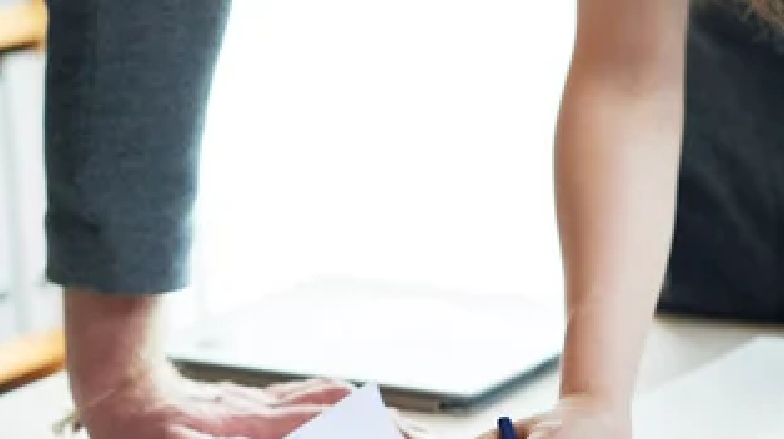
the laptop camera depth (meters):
1.93
